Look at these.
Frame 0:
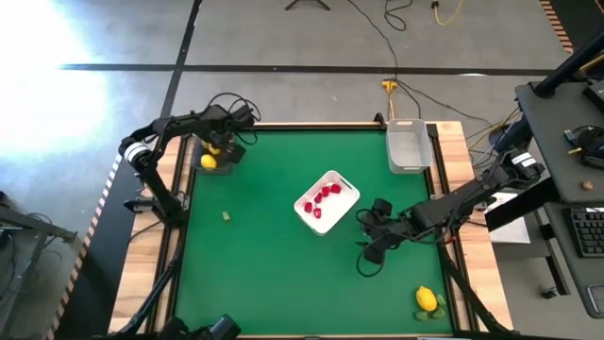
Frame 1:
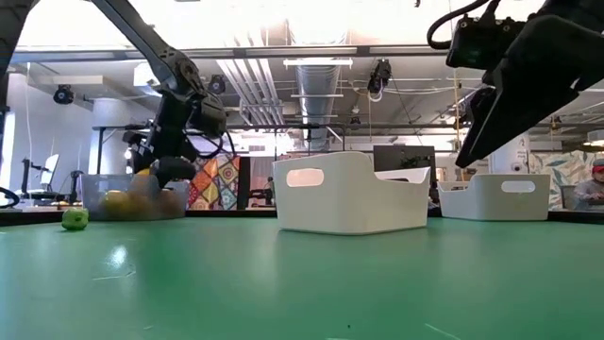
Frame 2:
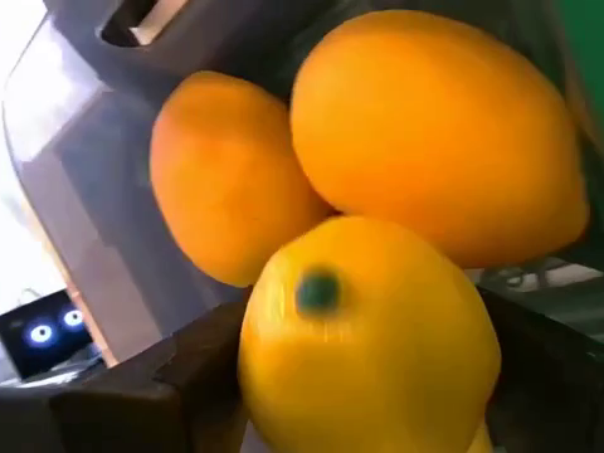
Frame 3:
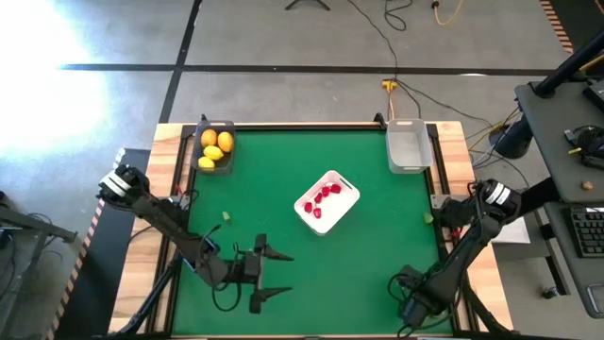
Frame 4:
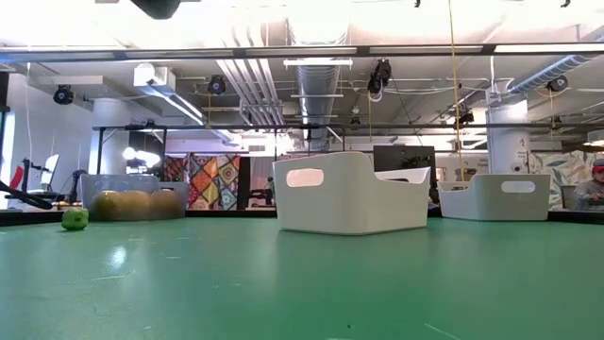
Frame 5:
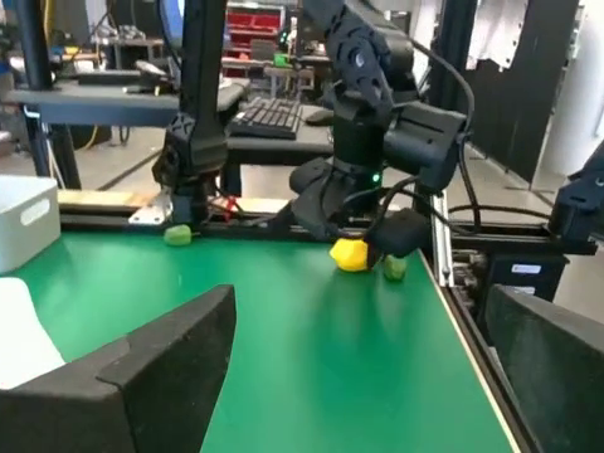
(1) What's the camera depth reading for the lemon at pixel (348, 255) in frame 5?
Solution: 53.0 centimeters
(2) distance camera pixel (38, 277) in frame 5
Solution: 50.7 centimeters
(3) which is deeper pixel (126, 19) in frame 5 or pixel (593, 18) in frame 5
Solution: Pixel (126, 19) in frame 5
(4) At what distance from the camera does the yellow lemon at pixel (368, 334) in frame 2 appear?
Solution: 6.4 centimeters
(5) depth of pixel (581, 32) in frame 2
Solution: 10.4 centimeters
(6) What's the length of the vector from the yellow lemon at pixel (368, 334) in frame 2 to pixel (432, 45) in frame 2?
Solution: 6.7 centimeters
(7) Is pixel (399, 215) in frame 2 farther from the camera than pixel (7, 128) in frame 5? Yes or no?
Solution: No
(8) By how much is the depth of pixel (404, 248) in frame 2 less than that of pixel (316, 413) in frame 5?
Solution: 25.6 centimeters
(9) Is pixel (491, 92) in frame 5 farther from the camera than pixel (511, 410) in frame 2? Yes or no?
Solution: Yes
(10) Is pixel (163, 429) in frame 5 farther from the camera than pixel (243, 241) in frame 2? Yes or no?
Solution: No
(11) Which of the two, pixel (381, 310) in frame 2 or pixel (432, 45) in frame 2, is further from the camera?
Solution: Pixel (432, 45) in frame 2
